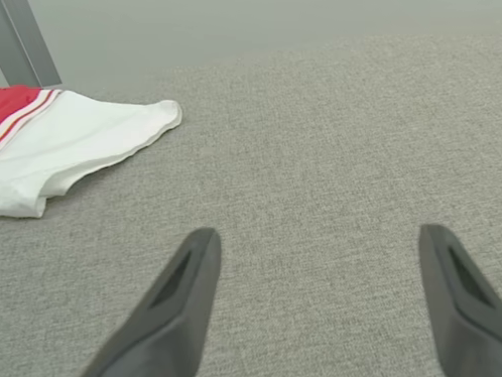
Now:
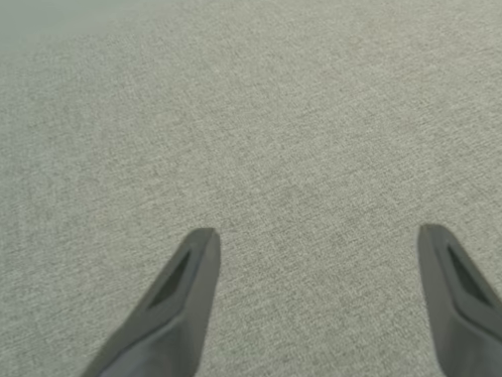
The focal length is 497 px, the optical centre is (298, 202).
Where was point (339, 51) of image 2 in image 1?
out of view
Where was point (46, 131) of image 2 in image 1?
[248, 161]
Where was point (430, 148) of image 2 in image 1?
out of view
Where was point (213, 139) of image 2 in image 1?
[416, 201]
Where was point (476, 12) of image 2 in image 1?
out of view
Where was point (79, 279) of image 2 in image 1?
[285, 322]
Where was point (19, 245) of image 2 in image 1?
[226, 273]
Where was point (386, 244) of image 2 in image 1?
out of view
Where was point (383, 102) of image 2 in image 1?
out of view
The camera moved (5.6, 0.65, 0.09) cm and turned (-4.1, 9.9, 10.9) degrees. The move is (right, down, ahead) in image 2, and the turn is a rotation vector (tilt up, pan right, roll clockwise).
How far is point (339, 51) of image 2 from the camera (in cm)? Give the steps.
In image 1: out of view, so can't triangulate
Depth ≈ 30.5 cm
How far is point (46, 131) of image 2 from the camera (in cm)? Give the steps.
In image 1: (248, 161)
Lens distortion: small
Corrected for the turn = (248, 161) rotated by (4.1, -9.9, -10.9) degrees = (148, 142)
Shift in x = 148 - 46 = 102 px
Pixels from centre = 148 - 298 = -150 px
Depth = (focal length · move right - pixels from centre · move ahead) / shift = (497 · 5.6 - (-150) · 0.09) / 102 = (2783.2 - (-13.5)) / 102 = 2796.7 / 102 = 27.4 cm
